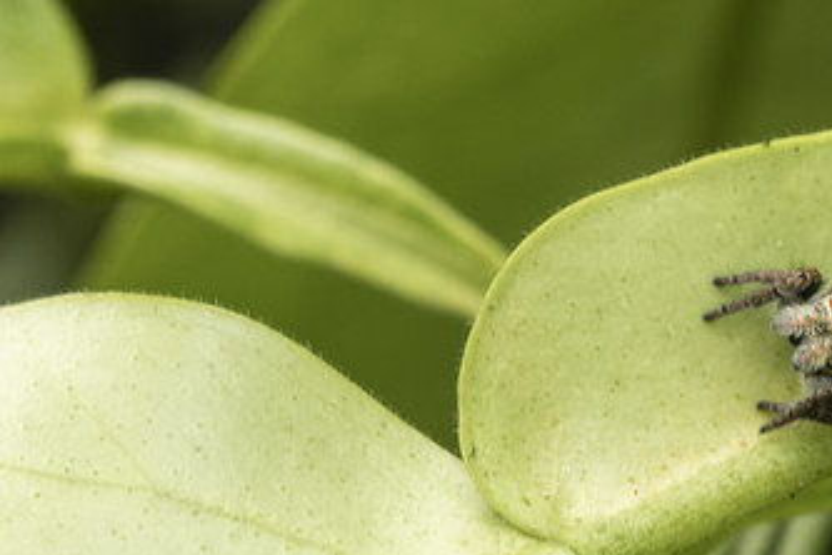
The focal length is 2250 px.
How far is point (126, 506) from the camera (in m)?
0.07
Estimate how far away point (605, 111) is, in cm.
13.3
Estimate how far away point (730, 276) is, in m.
0.08
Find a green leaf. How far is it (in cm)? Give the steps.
Location: (286, 193)
Edge pixels: (91, 118), (490, 273)
Span in the image = sqrt((490 - 91)^2 + (273 - 118)^2) = 428 px
Actual span: about 1.9 cm
Depth = focal length * actual span / span in the image = 2250 * 1.9 / 428 = 10.0 cm
